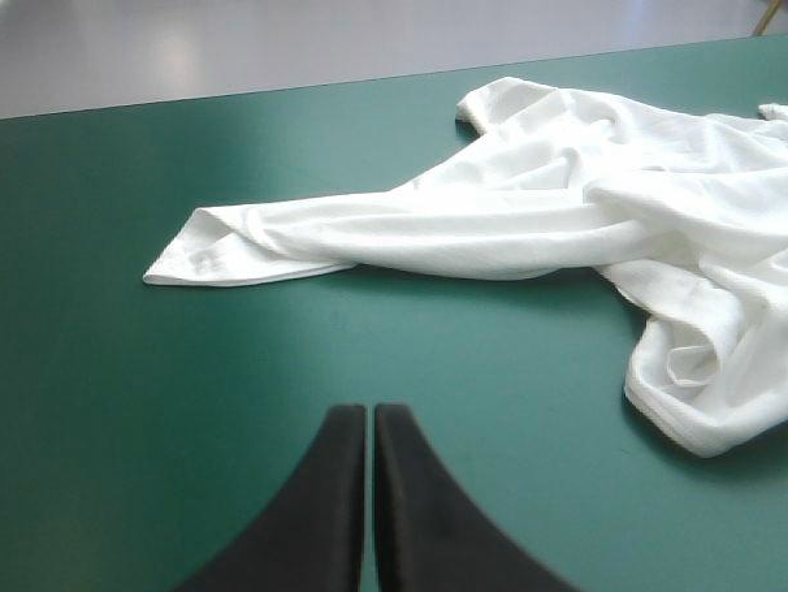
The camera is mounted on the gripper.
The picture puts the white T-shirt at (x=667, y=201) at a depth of forty centimetres.
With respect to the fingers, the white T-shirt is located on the right.
